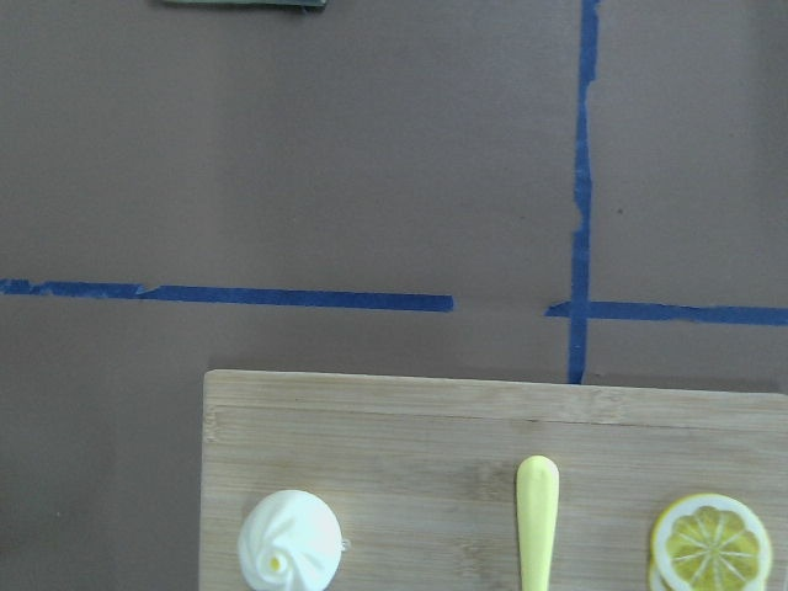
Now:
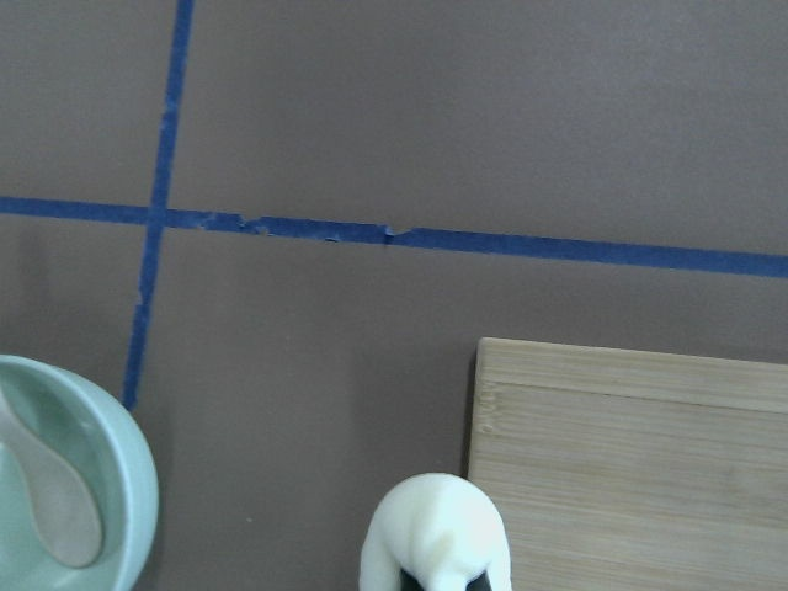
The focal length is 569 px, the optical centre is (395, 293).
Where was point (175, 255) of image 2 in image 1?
out of view
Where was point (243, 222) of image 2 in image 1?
[31, 286]
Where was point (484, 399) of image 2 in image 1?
[207, 418]
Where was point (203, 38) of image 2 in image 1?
out of view
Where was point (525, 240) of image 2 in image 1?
[243, 292]
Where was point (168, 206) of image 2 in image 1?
out of view
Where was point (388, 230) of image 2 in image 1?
[142, 288]
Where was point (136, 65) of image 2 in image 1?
out of view
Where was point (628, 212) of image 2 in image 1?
[316, 267]
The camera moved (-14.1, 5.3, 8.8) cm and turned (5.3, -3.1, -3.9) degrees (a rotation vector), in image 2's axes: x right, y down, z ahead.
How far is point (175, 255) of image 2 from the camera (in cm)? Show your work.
Same point in image 1: out of view, so can't triangulate
Depth by eye: about 30.4 cm
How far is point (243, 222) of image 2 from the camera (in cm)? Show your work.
Same point in image 1: (31, 286)
Lens distortion: small
With the camera's turn undone = (31, 286) rotated by (-5.3, 3.1, 3.9) degrees = (72, 315)
Disparity in x = 72 - 243 = -171 px
Pixels from centre = 72 - 395 = -323 px
Depth = (focal length * move right - pixels from centre * move ahead) / disparity = (569 * (-14.1) - (-323) * 8.8) / (-171) = (-8022.9 - (-2842.4)) / (-171) = -5180.5 / (-171) = 30.3 cm
